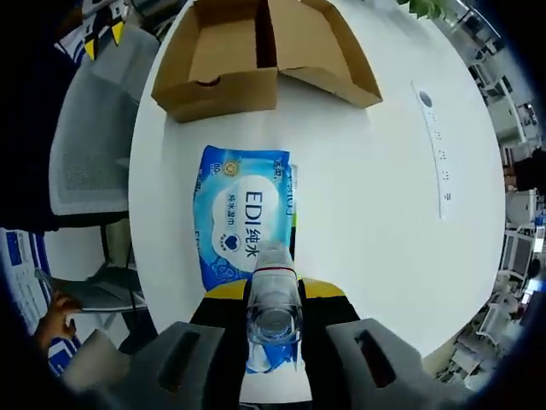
* **the open shoe box at column 256, row 55 camera distance (inches):** 9.4
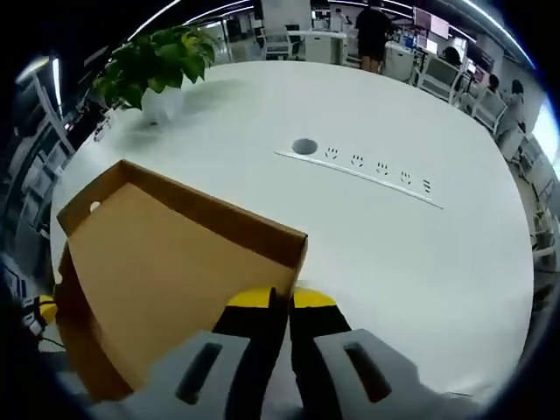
* **point column 395, row 137 camera distance (inches):** 11.3
